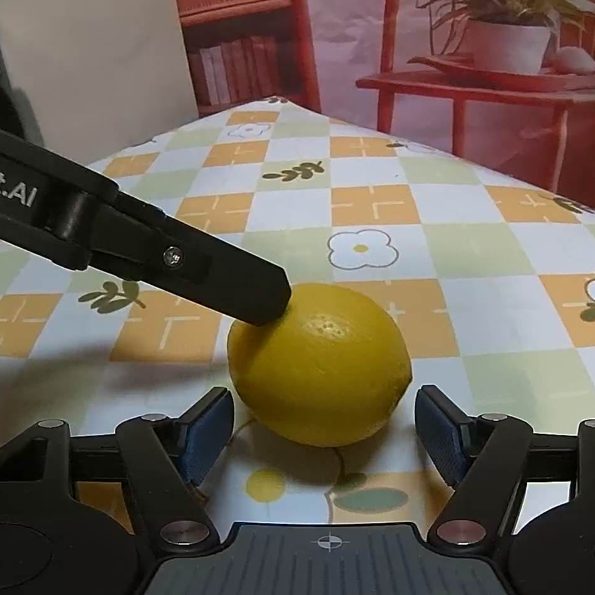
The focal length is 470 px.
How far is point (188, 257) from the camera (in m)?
0.109
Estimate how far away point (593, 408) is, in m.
0.163
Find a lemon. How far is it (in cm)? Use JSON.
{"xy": [322, 374], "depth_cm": 12.1}
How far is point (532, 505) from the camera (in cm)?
12.9
